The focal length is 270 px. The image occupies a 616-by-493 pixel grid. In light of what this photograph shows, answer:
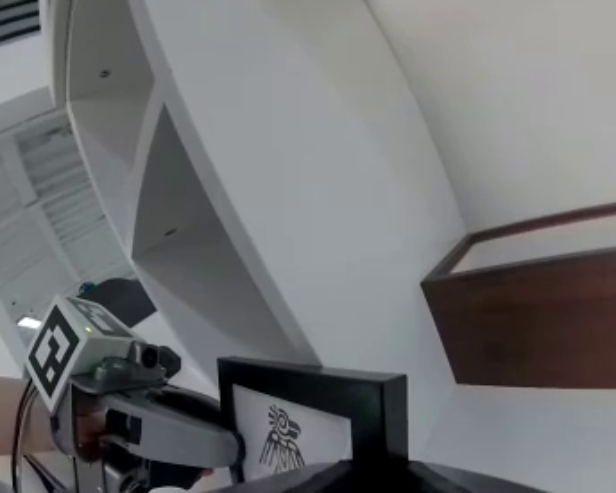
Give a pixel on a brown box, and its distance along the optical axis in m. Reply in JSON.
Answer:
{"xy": [593, 309], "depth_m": 0.093}

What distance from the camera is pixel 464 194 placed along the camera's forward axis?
0.259 metres

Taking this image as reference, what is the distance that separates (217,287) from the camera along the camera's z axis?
1.197 feet

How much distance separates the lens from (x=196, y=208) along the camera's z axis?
0.293m

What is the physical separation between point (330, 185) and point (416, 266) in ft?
0.274

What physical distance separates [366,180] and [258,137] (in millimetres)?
70

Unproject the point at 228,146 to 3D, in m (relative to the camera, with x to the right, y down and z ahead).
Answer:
(-0.034, -0.043, 0.120)

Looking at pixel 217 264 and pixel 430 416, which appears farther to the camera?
pixel 217 264

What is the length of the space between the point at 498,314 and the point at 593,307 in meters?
0.058

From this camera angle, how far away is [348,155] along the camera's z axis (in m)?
0.166

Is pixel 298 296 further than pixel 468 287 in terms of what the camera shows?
No

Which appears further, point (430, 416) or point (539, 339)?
point (430, 416)

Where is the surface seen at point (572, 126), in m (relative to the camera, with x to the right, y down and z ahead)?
(0.212, -0.124, 0.169)

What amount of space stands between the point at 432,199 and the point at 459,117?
0.101 meters

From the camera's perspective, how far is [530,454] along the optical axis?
0.086 metres

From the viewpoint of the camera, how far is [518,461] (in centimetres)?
8.7

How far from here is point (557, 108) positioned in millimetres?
174

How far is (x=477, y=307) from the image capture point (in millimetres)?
148
